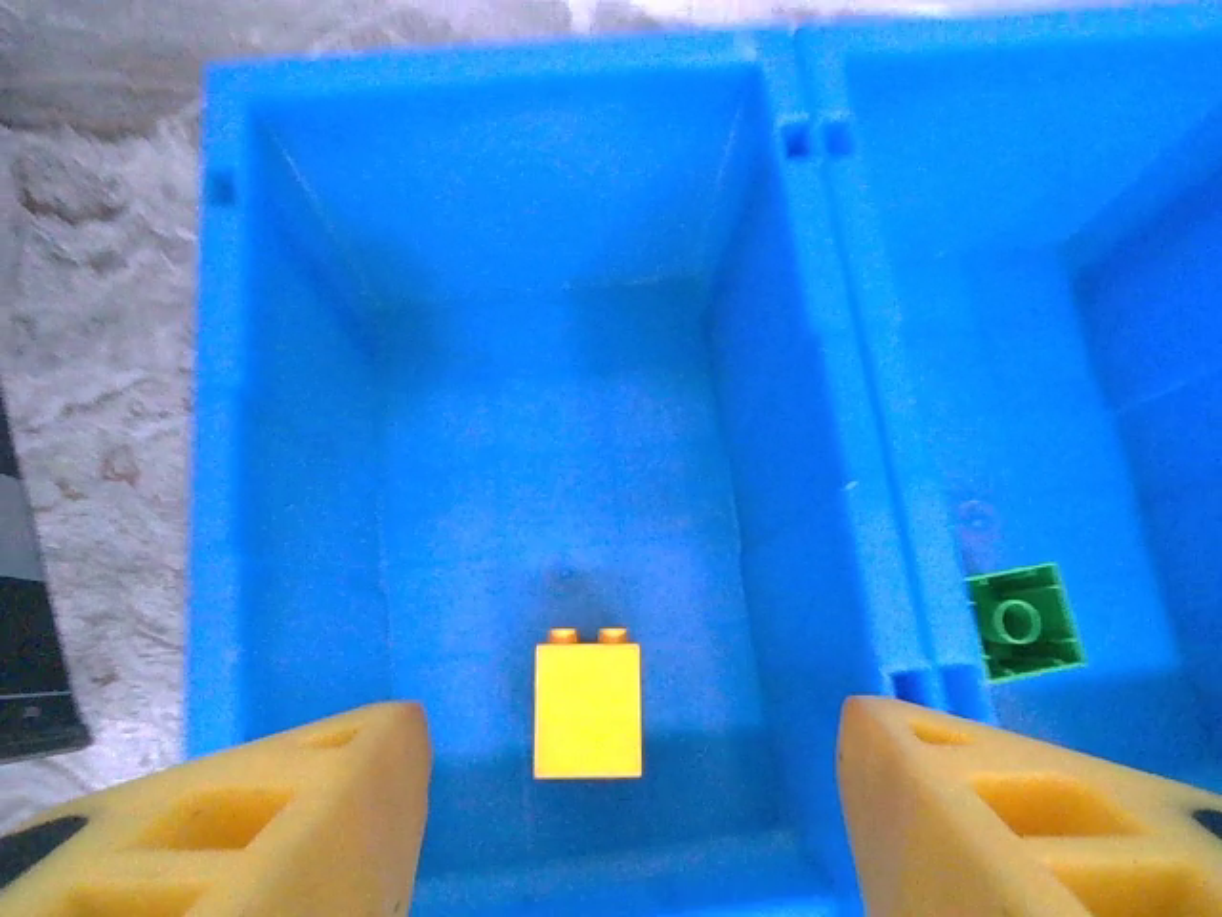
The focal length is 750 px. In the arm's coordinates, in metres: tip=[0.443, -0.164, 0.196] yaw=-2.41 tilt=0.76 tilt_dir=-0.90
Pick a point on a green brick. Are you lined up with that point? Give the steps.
Green brick: at (1024, 616)
Where the gripper would land if lowered vertically: (602, 719)
Gap right in the image ≈ 0.131 m
Gap up in the image ≈ 0.030 m
Image right, in the arm's axes = (cos(yaw), sin(yaw)) = (cos(-2.41), sin(-2.41)) = (-0.744, -0.668)
Image up, in the arm's axes = (-sin(yaw), cos(yaw)) = (0.668, -0.744)
Move = gap right · image right + gap up · image up = 0.131 · (-0.744, -0.668) + 0.030 · (0.668, -0.744) = (-0.077, -0.110) m
Goal = tip + move = (0.443, -0.164) + (-0.077, -0.110) = (0.366, -0.274) m
Length of the move = √((-0.077)² + (-0.110)²) = 0.134 m
Lined up (within 0.02 m)? 0.134 ≥ 0.02, so no
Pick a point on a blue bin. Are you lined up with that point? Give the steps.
Blue bin: at (715, 342)
Where the gripper would land if lowered vertically: (602, 719)
Gap right in the image ≈ 0.040 m
Gap up in the image ≈ 0.132 m
Image right, in the arm's axes = (cos(yaw), sin(yaw)) = (cos(-2.41), sin(-2.41)) = (-0.744, -0.668)
Image up, in the arm's axes = (-sin(yaw), cos(yaw)) = (0.668, -0.744)
Move = gap right · image right + gap up · image up = 0.040 · (-0.744, -0.668) + 0.132 · (0.668, -0.744) = (0.058, -0.125) m
Goal = tip + move = (0.443, -0.164) + (0.058, -0.125) = (0.501, -0.289) m
Length of the move = √(0.058² + (-0.125)²) = 0.138 m
Lined up (within 0.02 m)? 0.138 ≥ 0.02, so no
